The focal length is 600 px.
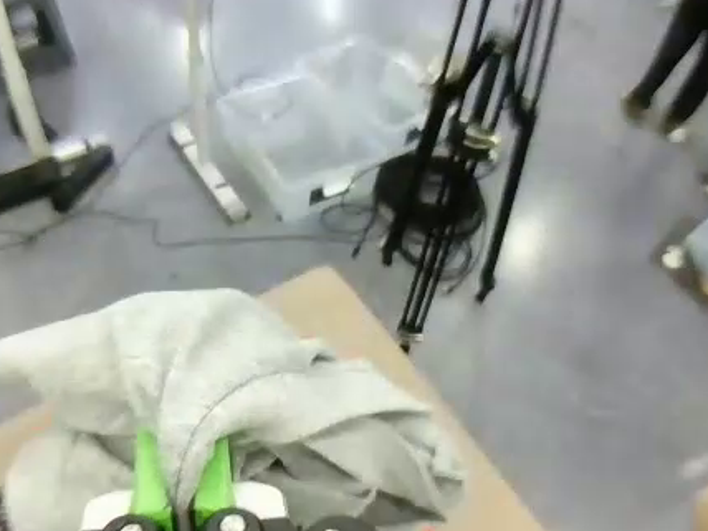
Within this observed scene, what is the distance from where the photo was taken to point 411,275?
1.764 m

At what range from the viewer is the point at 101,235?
1.767m

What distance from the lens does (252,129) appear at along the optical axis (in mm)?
2075

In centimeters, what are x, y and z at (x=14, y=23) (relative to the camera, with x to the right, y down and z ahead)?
(-160.2, -120.1, 242.4)

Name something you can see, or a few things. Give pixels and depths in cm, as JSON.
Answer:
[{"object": "grey garment", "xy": [212, 377], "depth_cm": 13.1}]

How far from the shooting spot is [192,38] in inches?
62.90

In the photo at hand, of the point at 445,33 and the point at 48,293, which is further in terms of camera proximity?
the point at 445,33

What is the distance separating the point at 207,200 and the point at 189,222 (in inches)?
4.22

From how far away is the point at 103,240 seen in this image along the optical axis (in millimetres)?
1755

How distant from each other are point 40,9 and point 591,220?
2312 mm

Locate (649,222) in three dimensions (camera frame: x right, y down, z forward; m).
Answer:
(1.080, -0.170, 2.028)

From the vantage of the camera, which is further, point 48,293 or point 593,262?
point 593,262

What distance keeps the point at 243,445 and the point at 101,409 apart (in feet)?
0.123

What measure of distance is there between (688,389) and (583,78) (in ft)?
5.298

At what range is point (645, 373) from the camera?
1610 millimetres

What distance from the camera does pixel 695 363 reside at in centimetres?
164.7

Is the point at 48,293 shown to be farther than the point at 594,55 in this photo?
No

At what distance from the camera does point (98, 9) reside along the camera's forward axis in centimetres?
274.2
